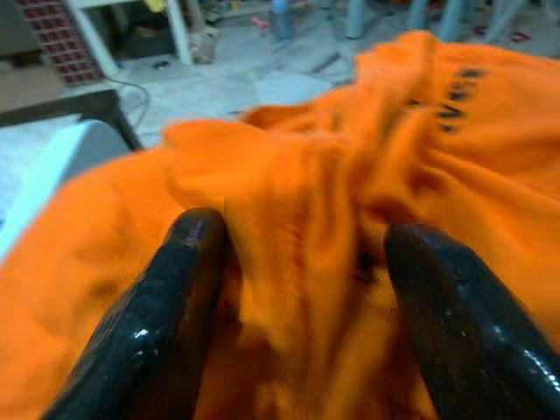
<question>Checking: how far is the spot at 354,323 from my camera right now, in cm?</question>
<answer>9 cm.</answer>
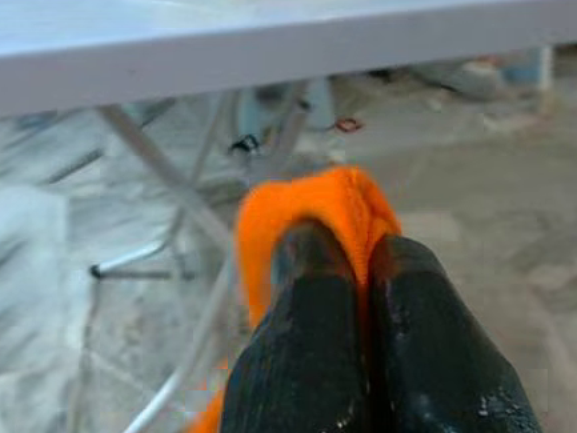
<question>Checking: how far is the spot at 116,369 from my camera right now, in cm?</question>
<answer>105 cm.</answer>
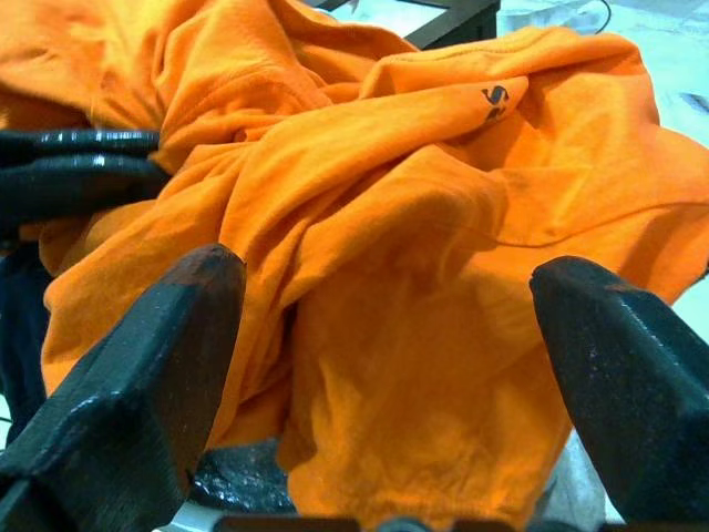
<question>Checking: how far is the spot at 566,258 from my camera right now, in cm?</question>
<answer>10 cm.</answer>
